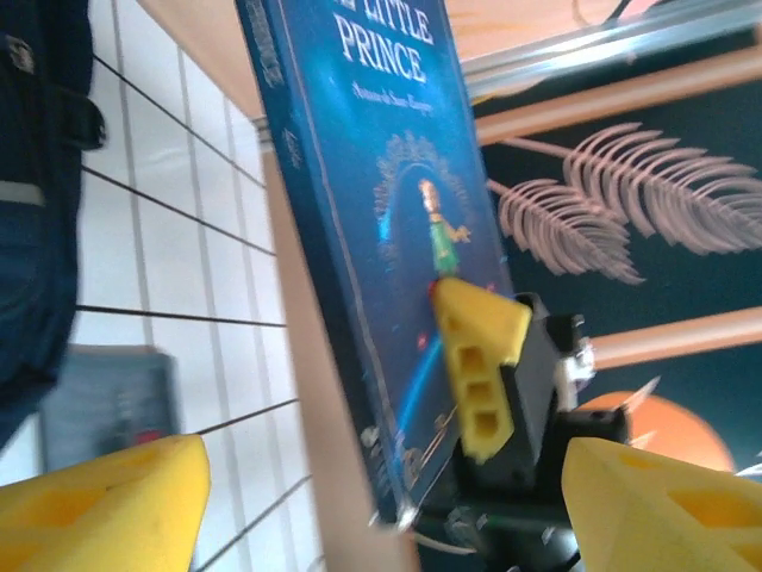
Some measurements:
Q1. How far off are the gripper fingertips from the book @ (357, 227)? Answer in a sentence.
A1. From the end effector fingertips to the book @ (357, 227) it is 6.6 cm.

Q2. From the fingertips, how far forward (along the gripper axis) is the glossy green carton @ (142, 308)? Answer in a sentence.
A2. I can't answer that: there isn't a glossy green carton in the photo.

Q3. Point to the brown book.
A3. I'd need a view that shows the brown book, and this one doesn't.

